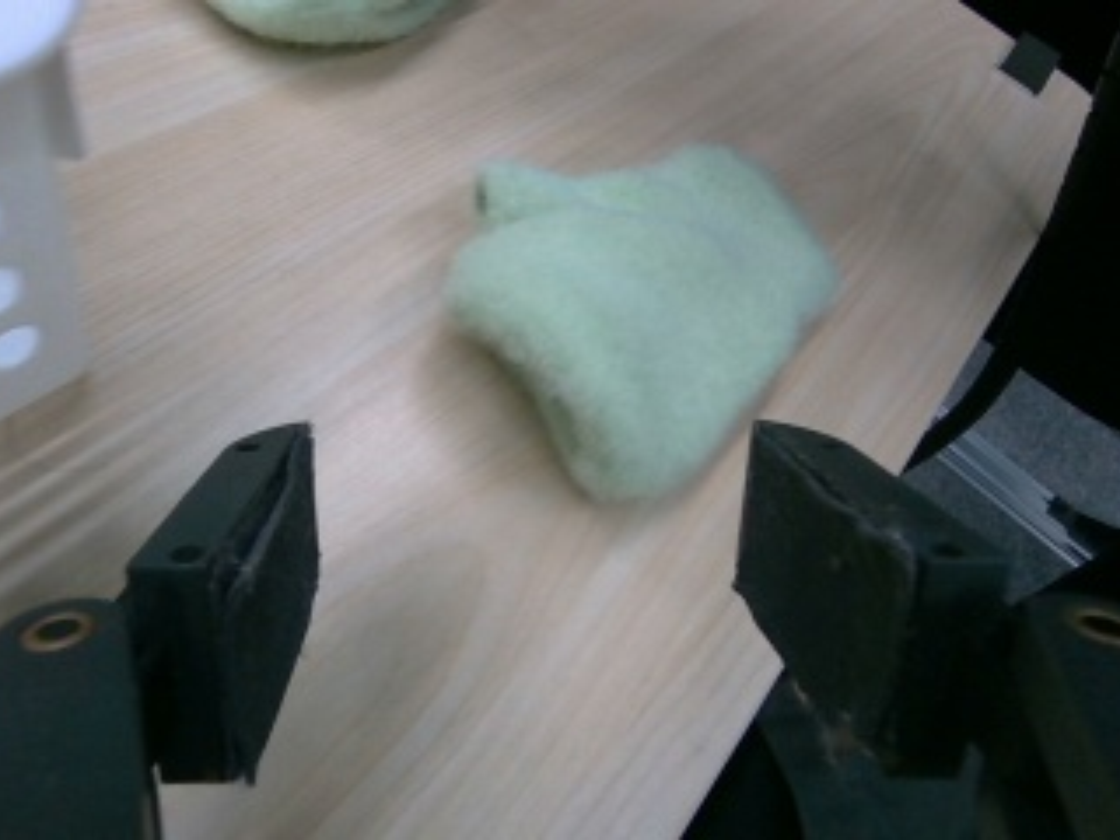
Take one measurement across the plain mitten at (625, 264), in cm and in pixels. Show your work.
Actual size ~ 7.2 cm
Edges: (557, 172), (738, 417)
Size in pixels = sqrt((738 - 557)**2 + (417 - 172)**2) = 305 px
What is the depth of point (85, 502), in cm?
13.7
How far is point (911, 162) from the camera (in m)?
0.274
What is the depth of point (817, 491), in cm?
8.2
